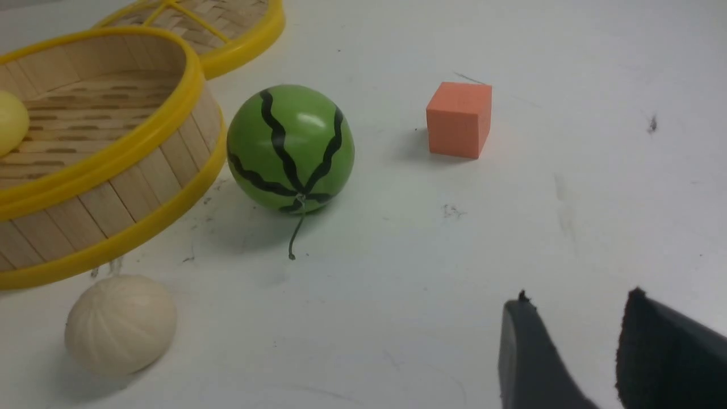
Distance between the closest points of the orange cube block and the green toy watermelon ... 6 cm
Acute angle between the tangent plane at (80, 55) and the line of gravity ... 1°
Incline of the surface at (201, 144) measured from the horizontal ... 86°
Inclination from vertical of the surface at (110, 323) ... 48°
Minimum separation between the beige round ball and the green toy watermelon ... 7 cm
